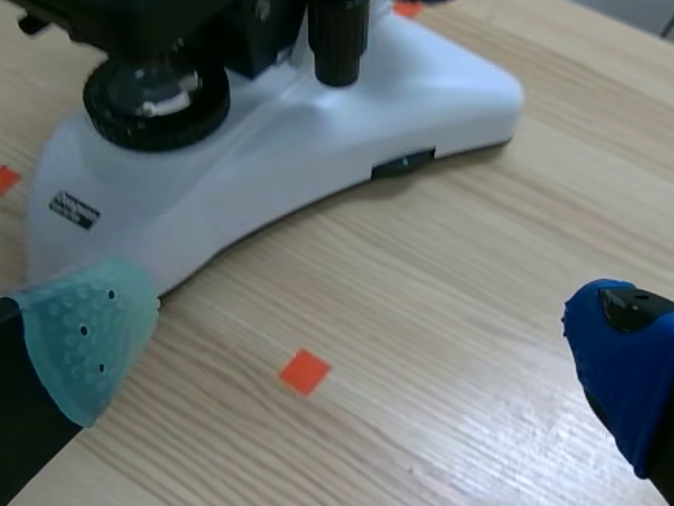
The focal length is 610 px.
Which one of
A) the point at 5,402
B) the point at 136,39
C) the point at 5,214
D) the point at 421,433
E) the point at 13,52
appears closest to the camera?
the point at 5,402

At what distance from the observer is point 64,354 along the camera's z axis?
0.104m

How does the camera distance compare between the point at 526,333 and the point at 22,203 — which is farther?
the point at 22,203

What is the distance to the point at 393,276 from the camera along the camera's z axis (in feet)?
1.128

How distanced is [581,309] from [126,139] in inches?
9.08

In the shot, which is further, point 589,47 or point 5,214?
point 589,47

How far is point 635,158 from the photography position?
408 mm

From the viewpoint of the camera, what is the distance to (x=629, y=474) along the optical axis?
10.95 inches

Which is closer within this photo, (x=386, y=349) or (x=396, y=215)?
(x=386, y=349)

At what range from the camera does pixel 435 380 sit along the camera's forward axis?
1.006 feet

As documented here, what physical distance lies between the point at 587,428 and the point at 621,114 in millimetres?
252

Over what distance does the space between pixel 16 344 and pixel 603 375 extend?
9.6 centimetres

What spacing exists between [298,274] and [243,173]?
68 millimetres

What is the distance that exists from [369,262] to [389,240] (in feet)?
0.067

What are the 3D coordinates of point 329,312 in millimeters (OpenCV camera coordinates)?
(-4, 32, 329)

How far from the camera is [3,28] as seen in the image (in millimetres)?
456

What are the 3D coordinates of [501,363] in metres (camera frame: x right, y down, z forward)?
(0.087, 0.059, 0.313)

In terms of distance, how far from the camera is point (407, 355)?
315 mm

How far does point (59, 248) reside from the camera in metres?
0.288

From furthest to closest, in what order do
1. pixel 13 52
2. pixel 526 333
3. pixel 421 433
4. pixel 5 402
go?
pixel 13 52, pixel 526 333, pixel 421 433, pixel 5 402

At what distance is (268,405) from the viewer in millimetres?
298

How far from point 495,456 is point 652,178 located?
9.21 inches

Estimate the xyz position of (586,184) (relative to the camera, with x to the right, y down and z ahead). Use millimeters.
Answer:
(165, -46, 391)
